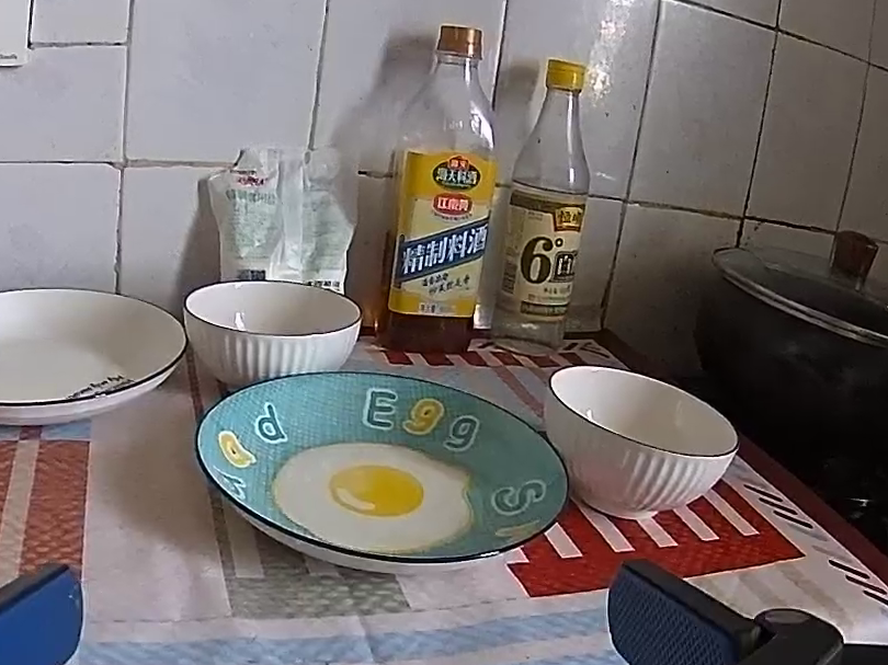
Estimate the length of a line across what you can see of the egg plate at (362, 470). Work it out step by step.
True span ≈ 19.5 cm
Edges: (198, 460), (566, 483)
Span in pixels = √((566 - 198)² + (483 - 460)²) = 369 px
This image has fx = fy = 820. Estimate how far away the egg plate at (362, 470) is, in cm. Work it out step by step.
Depth = focal length × true span / span in pixels = 820 × 19.5 / 369 = 43.3 cm
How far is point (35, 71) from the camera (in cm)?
56.1
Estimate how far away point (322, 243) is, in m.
0.640
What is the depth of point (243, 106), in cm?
61.3
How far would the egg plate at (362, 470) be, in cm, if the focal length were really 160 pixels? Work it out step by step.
Depth = focal length × true span / span in pixels = 160 × 19.5 / 369 = 8.5 cm
